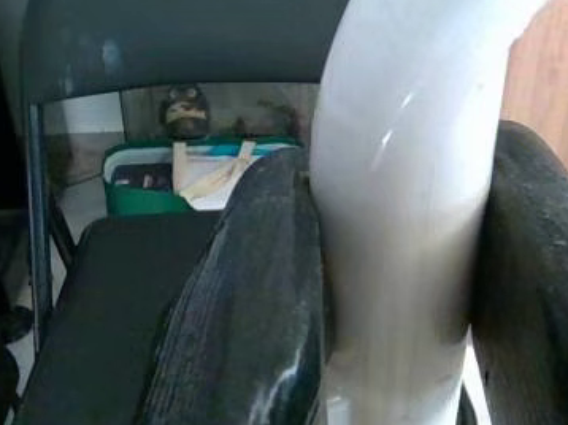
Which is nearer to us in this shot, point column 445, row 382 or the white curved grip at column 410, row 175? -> the white curved grip at column 410, row 175
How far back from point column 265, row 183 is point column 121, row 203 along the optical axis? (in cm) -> approx. 97.9 centimeters
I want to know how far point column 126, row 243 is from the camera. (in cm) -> approx. 75.3 centimeters
